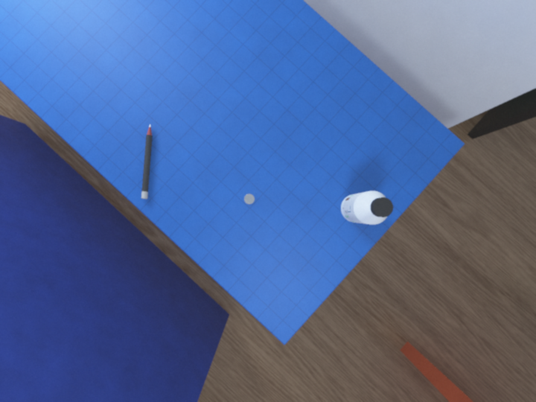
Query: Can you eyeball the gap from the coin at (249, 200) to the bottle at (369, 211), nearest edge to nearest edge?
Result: 173 millimetres
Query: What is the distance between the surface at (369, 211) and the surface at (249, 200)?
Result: 229 millimetres
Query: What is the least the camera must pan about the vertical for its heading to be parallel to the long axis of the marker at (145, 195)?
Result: 0 deg
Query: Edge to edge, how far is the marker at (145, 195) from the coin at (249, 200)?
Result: 190 millimetres
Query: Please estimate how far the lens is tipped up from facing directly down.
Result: 2 deg
